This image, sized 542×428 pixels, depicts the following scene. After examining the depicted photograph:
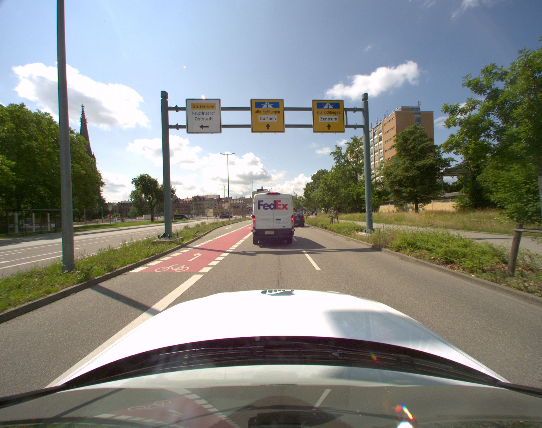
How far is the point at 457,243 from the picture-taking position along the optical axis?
593 cm

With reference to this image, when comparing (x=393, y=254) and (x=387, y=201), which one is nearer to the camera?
(x=393, y=254)

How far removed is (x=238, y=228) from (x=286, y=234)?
13054 mm

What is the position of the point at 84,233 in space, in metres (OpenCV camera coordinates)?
(-20.86, 2.21, 22.24)

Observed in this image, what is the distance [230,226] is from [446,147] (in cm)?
2411

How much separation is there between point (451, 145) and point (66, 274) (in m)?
9.34

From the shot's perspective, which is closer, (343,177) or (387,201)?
(343,177)

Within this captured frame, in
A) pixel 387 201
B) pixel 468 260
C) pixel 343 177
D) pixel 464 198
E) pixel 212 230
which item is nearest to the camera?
pixel 468 260

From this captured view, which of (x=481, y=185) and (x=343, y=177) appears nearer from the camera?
(x=481, y=185)

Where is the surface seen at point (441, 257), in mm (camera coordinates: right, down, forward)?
(4567, 1212, 5554)

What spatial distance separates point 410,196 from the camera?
75.7ft

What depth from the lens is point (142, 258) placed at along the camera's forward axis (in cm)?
665

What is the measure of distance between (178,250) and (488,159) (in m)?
10.1

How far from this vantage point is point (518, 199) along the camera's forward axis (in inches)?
430

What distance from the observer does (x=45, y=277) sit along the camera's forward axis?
439 centimetres

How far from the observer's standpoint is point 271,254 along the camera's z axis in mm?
7526

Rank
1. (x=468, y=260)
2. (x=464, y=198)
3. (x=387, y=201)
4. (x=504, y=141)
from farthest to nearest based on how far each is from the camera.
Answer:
(x=387, y=201)
(x=464, y=198)
(x=468, y=260)
(x=504, y=141)

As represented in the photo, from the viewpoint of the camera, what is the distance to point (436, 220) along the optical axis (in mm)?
16151

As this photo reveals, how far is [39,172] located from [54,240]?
17.4m

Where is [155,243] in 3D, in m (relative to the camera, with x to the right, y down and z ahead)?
(-5.58, 1.43, 9.45)

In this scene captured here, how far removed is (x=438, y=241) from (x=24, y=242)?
27069mm

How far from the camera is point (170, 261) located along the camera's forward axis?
6537 millimetres

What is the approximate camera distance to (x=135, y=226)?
32183 mm
